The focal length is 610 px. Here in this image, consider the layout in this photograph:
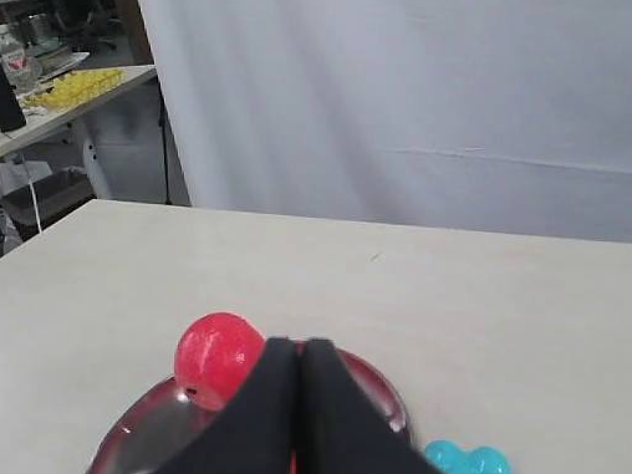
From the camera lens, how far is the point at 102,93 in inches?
76.15

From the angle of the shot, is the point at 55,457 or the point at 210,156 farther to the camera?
the point at 210,156

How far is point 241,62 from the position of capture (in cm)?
103.0

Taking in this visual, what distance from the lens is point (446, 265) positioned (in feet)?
2.19

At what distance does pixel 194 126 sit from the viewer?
1059 millimetres

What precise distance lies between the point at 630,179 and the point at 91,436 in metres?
0.83

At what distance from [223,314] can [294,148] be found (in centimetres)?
60.9

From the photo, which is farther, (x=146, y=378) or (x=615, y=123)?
(x=615, y=123)

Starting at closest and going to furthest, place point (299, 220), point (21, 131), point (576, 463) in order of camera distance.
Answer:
point (576, 463), point (299, 220), point (21, 131)

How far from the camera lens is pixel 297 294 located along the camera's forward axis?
2.214 ft

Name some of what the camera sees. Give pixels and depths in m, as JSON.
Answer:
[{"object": "bone", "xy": [469, 467], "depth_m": 0.419}, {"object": "plate", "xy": [383, 383], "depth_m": 0.512}]

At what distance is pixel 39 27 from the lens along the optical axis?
3277mm

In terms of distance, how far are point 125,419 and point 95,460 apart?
0.143 feet

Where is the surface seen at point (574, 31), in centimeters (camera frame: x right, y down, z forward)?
(35.4, -28.3, 86.7)

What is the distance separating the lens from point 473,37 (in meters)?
0.91

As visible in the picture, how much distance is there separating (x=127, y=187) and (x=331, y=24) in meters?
2.21

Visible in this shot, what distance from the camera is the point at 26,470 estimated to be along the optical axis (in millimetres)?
530

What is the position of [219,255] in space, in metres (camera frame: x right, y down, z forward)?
(-0.125, 0.024, 0.789)
